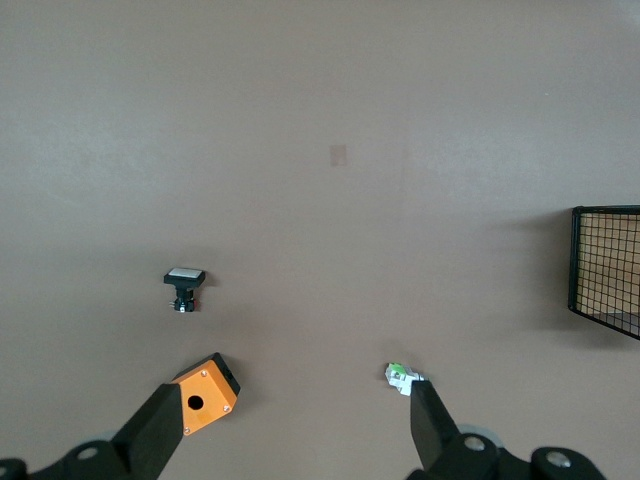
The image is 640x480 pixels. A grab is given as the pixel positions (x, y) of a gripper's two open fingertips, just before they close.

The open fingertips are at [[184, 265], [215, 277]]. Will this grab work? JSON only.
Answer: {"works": false, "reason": "slips"}

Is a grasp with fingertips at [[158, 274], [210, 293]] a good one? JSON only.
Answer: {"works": true}

